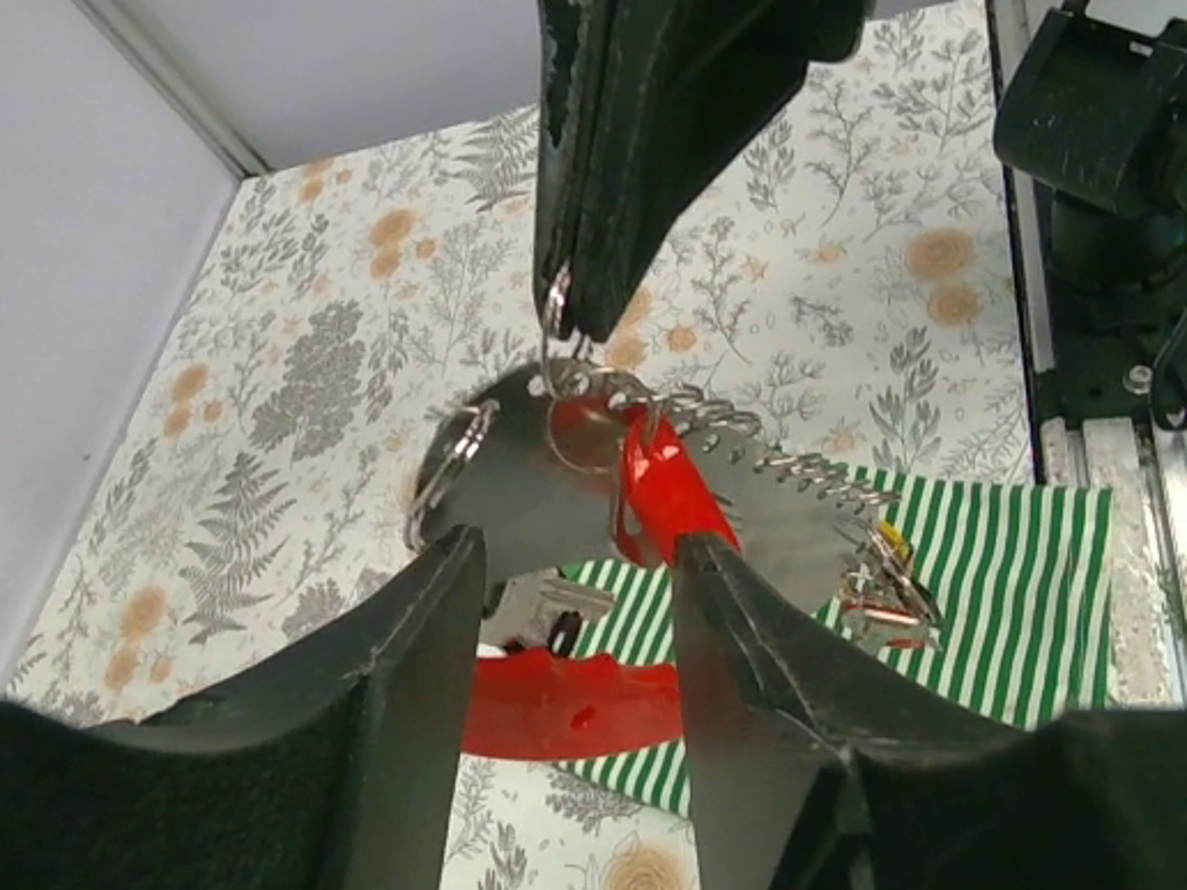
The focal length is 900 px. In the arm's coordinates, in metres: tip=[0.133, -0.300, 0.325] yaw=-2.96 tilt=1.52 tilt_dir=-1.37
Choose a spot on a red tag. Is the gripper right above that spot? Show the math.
Red tag: pixel (668, 495)
Spot straight below the gripper: (851, 879)
Error right in the picture ≈ 0.013 m (as if seen from straight overhead; perspective puts the point's pixel left of the landing spot)
Error up in the picture ≈ 0.017 m
Picture right, in the arm's axes = (cos(yaw), sin(yaw)) = (cos(-2.96), sin(-2.96)) = (-0.984, -0.181)
Picture up, in the arm's axes = (-sin(yaw), cos(yaw)) = (0.181, -0.984)
Move = error right * picture right + error up * picture up = 0.013 * (-0.984, -0.181) + 0.017 * (0.181, -0.984) = (-0.010, -0.019) m
New position = tip + move = (0.133, -0.300) + (-0.010, -0.019) = (0.123, -0.319) m
Length of the move = sqrt((-0.010)^2 + (-0.019)^2) = 0.021 m
Lined up (within 0.02 m)? 0.021 >= 0.02, so no
